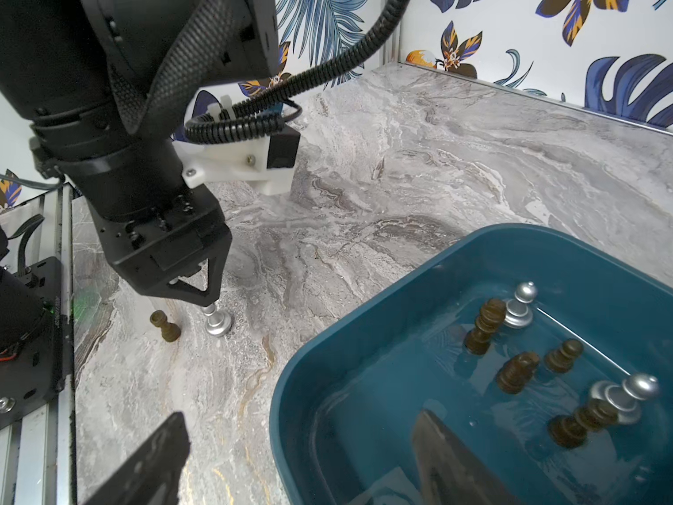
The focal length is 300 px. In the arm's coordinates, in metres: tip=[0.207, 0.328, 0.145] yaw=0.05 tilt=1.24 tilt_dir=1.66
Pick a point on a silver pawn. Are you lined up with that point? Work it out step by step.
Silver pawn: pixel (518, 317)
Going straight down, the gripper lands at: (331, 499)
Gap right in the image ≈ 0.157 m
Gap up in the image ≈ 0.106 m
Image right, in the arm's axes = (cos(yaw), sin(yaw)) = (cos(0.05), sin(0.05)) = (0.999, 0.050)
Image up, in the arm's axes = (-sin(yaw), cos(yaw)) = (-0.050, 0.999)
Move = gap right × image right + gap up × image up = 0.157 × (0.999, 0.050) + 0.106 × (-0.050, 0.999) = (0.152, 0.114) m
Goal = tip + move = (0.207, 0.328) + (0.152, 0.114) = (0.359, 0.442) m
Length of the move = √(0.152² + 0.114²) = 0.190 m
Lined up (within 0.02 m)? 0.190 ≥ 0.02, so no
